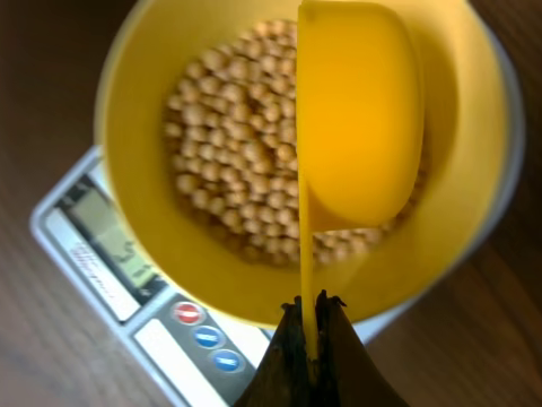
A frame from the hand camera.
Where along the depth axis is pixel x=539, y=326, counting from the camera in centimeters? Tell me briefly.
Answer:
Pixel x=539, y=326 lies at roughly 17 cm from the camera.
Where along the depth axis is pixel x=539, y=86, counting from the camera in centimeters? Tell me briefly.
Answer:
Pixel x=539, y=86 lies at roughly 17 cm from the camera.
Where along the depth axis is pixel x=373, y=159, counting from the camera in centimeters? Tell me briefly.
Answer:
Pixel x=373, y=159 lies at roughly 9 cm from the camera.
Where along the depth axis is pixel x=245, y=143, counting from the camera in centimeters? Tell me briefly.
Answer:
Pixel x=245, y=143 lies at roughly 16 cm from the camera.
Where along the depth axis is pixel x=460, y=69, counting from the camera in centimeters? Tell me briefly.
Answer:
Pixel x=460, y=69 lies at roughly 12 cm from the camera.
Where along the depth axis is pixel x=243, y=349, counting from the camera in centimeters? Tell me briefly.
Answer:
Pixel x=243, y=349 lies at roughly 17 cm from the camera.
